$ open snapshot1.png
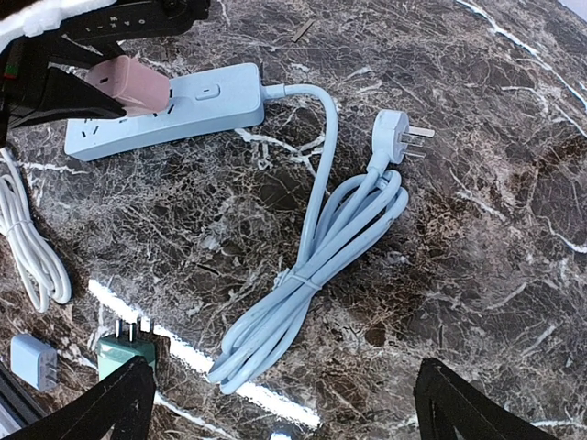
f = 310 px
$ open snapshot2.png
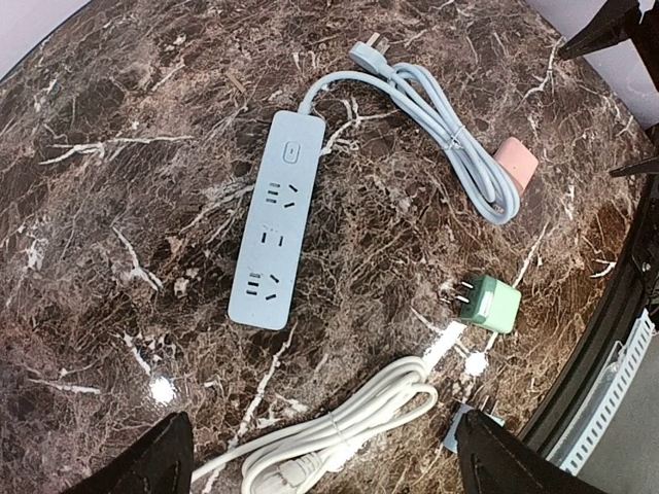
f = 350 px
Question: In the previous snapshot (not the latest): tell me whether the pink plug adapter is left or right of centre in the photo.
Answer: left

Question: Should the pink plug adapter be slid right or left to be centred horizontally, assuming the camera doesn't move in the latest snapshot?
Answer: left

